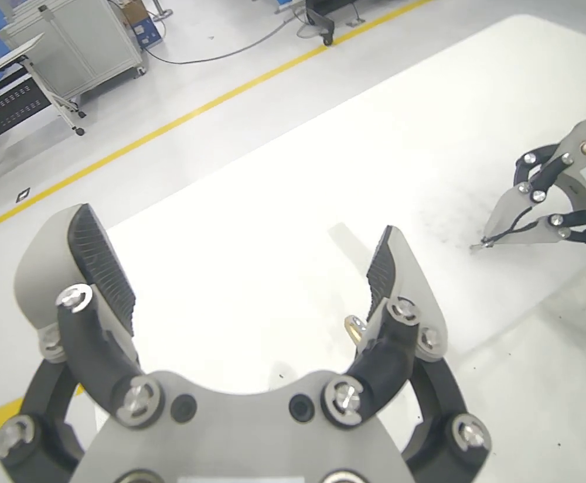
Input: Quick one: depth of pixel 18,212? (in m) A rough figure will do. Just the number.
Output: 1.8
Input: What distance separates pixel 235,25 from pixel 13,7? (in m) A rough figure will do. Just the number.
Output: 2.0
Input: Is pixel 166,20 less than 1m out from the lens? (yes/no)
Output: no
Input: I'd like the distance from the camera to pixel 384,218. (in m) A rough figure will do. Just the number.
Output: 0.4
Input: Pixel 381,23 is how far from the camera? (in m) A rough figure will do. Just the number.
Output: 2.0
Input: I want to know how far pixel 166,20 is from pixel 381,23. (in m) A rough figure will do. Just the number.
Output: 3.0
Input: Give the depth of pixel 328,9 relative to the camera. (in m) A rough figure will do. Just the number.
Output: 2.0
